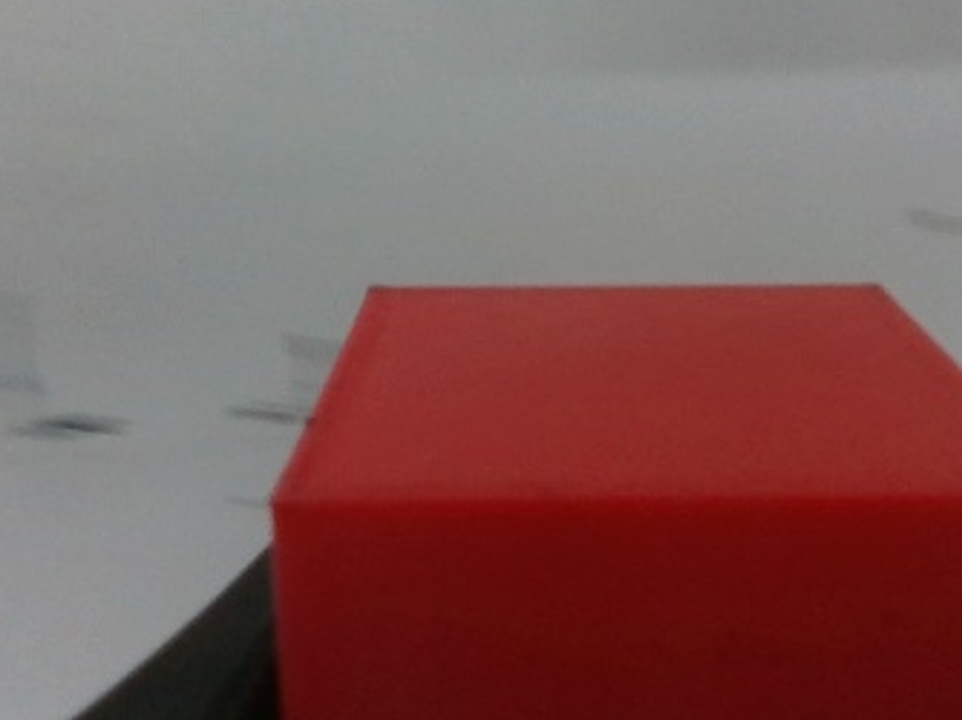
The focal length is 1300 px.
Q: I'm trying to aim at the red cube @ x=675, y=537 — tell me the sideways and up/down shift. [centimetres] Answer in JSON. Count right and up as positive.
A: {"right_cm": 0.1, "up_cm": 2.9}
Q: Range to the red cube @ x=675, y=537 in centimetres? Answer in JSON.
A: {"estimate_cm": 8.2}
